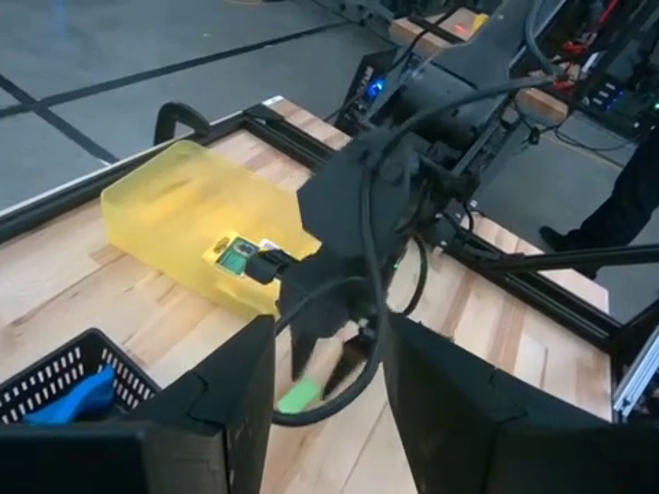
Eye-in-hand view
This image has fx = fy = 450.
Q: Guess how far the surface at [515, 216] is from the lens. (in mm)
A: It's roughly 2822 mm from the lens.
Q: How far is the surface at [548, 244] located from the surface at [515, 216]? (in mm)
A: They're about 251 mm apart.
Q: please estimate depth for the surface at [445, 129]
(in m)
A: Approximately 0.314 m.
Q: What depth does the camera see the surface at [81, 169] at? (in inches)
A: Its depth is about 70.7 in.
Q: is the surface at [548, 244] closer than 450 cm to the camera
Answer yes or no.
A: Yes.
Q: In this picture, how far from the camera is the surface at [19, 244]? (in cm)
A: I'd say 47.3 cm.
